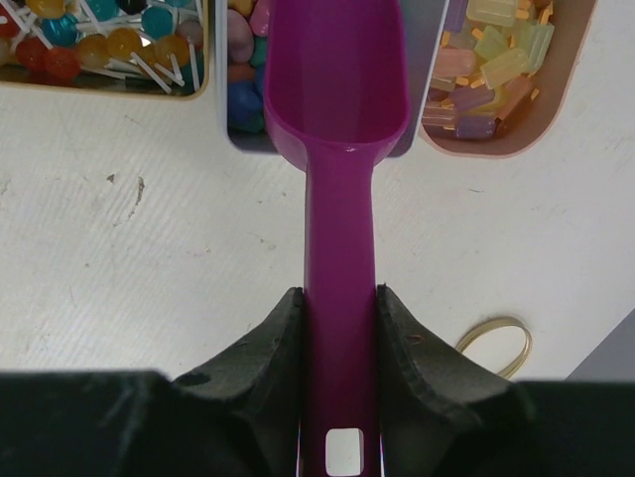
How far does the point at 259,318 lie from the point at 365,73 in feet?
0.735

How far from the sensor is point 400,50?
14.6 cm

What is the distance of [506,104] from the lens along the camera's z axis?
26.0 cm

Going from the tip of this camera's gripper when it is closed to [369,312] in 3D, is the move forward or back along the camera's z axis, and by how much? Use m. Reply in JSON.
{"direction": "back", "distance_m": 0.025}

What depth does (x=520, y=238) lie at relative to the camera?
0.352 metres

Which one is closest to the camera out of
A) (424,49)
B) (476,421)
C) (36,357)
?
(476,421)

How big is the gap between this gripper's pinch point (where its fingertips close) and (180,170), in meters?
0.155

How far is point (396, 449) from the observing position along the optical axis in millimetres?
81

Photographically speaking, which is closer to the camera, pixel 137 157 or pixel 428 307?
pixel 137 157

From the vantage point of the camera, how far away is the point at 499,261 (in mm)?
359

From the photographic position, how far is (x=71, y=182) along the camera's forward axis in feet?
0.817

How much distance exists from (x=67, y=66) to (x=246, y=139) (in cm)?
8.7

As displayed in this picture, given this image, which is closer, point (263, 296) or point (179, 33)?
point (179, 33)

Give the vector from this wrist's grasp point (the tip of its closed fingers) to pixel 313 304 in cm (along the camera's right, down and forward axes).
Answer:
(-1.0, 0.0, -2.4)

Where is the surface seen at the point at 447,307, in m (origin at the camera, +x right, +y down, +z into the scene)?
(0.115, 0.061, 0.369)

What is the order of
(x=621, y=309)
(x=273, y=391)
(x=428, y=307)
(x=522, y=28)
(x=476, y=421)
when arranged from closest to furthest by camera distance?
(x=476, y=421) < (x=273, y=391) < (x=522, y=28) < (x=428, y=307) < (x=621, y=309)

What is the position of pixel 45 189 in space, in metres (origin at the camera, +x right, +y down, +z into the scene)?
(-0.151, -0.027, 0.247)

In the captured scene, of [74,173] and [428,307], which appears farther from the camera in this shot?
[428,307]

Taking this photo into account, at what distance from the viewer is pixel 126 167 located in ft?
0.827

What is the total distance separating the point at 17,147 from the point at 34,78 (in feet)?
0.164

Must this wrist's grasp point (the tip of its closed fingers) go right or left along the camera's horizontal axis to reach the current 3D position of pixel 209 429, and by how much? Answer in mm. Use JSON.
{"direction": "left", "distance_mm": 21}

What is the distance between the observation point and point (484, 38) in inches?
9.35

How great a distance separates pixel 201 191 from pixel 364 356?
0.182 metres

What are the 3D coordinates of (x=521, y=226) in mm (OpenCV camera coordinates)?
(170, -10, 346)

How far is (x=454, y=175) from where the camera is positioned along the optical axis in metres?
0.307

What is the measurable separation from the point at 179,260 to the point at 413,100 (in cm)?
17.8

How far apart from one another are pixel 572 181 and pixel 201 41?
0.976 feet
